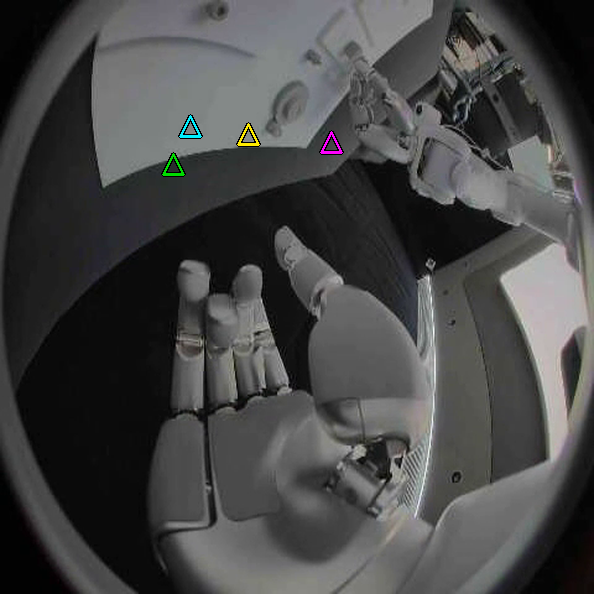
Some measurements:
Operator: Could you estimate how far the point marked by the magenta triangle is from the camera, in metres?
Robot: 0.420
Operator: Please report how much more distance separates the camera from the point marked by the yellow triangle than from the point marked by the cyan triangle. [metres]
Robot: 0.072
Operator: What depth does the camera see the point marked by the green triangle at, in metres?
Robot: 0.151
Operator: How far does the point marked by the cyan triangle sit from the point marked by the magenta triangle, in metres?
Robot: 0.438
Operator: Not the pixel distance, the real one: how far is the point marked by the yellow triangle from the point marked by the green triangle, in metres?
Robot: 0.111
